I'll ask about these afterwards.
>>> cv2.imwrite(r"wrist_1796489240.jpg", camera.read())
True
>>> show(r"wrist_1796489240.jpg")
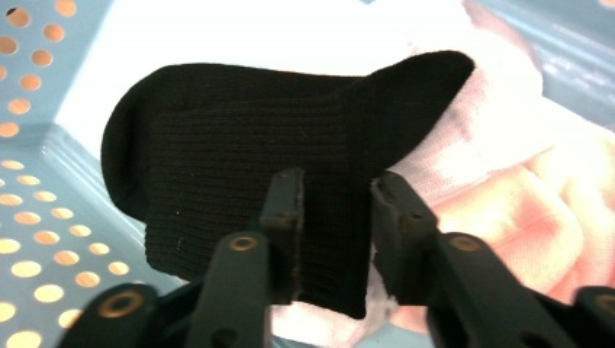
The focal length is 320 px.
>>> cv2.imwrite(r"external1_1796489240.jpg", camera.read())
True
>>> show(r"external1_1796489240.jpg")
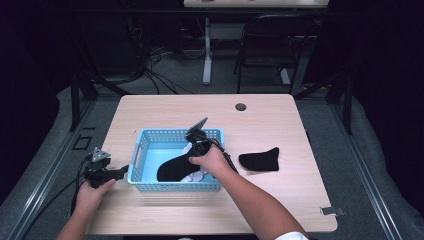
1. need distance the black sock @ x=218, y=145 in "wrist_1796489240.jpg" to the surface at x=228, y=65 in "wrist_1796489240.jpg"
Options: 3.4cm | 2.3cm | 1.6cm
3.4cm
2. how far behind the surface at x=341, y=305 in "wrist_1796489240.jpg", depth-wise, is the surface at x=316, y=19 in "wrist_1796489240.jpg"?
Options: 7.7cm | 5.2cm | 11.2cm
5.2cm
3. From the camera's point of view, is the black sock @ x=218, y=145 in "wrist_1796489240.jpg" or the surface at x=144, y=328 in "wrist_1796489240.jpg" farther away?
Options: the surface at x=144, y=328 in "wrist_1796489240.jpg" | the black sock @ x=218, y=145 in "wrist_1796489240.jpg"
the black sock @ x=218, y=145 in "wrist_1796489240.jpg"
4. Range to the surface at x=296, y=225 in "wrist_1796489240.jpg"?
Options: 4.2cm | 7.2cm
7.2cm
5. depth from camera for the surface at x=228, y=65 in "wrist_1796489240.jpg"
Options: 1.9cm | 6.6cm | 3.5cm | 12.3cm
12.3cm
